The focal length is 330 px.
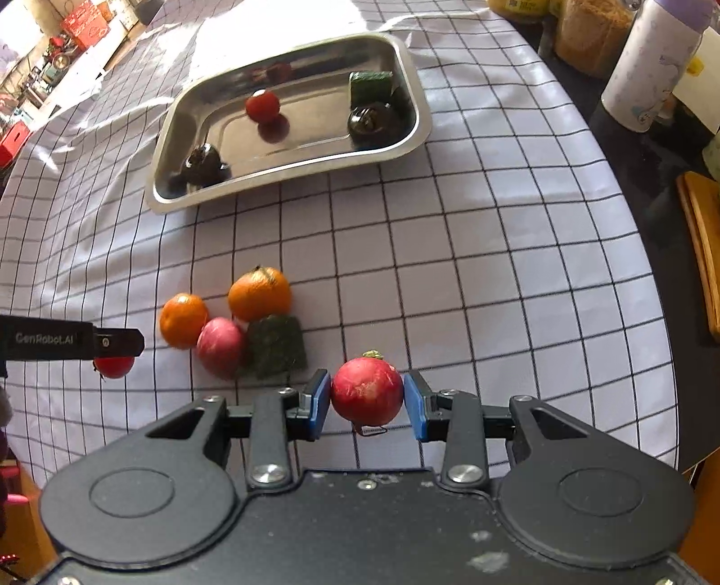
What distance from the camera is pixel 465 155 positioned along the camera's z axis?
0.25 metres

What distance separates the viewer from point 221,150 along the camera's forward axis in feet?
0.94

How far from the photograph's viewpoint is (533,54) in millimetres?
270

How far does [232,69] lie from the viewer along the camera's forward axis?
0.917ft

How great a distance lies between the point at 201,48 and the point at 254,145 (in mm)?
272

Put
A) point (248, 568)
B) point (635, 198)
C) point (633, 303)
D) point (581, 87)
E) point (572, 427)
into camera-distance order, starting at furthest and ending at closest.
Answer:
point (581, 87), point (635, 198), point (633, 303), point (572, 427), point (248, 568)

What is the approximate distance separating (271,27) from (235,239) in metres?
0.32

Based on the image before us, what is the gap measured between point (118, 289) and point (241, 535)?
0.32 meters

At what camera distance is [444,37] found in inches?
11.67

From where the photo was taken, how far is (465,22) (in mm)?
302

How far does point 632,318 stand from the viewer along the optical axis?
195mm

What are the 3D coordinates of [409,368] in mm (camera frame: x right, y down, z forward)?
(26, 47, 212)

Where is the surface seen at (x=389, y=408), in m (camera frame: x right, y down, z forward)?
(0.008, 0.044, 0.125)

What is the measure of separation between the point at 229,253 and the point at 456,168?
7.61 inches

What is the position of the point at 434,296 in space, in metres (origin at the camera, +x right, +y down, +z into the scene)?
(0.044, 0.001, 0.222)

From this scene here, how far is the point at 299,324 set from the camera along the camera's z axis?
210 millimetres

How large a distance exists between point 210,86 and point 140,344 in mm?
286

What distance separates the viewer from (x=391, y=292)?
0.23m

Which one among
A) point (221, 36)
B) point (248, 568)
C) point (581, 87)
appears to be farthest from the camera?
point (221, 36)

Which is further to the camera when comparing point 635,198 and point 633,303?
point 635,198

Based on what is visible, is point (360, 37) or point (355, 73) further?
point (360, 37)

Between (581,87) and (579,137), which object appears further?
(581,87)

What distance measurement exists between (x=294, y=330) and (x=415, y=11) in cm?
42.4
